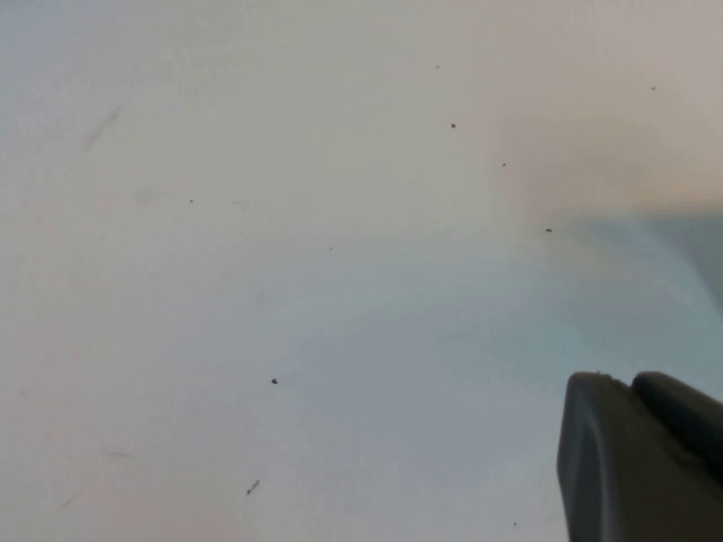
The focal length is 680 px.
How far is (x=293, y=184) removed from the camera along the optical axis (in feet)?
1.202

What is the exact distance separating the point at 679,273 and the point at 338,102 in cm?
21.5

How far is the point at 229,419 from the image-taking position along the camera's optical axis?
0.901ft

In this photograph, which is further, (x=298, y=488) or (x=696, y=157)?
(x=696, y=157)

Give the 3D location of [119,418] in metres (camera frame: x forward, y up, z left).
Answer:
(0.281, -0.057, 0.097)

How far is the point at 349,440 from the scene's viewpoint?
0.860ft

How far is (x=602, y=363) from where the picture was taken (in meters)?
0.274

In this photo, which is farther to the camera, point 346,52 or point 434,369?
point 346,52

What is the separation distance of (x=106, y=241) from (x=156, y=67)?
0.530 ft

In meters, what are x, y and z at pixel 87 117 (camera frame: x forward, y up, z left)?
(0.421, 0.099, 0.165)

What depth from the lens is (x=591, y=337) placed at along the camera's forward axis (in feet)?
0.931

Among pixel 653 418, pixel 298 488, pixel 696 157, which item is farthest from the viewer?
pixel 696 157

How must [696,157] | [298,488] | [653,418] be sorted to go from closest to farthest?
[653,418], [298,488], [696,157]

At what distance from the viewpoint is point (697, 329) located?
28.0cm

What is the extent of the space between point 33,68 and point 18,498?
321 mm

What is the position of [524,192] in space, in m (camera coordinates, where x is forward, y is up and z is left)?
(0.347, 0.045, -0.085)

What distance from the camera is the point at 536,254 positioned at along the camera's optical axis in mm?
317

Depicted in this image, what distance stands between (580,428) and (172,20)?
47.6cm

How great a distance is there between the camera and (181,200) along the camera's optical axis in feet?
1.201

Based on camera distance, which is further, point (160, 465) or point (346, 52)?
point (346, 52)

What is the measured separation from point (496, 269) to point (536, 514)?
0.116m

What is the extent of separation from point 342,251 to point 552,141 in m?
0.134

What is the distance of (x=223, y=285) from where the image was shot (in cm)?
32.4
